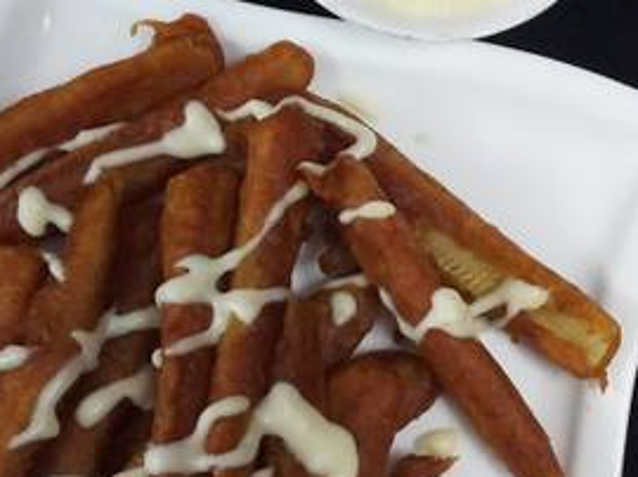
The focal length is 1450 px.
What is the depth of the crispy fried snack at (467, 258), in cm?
38.8
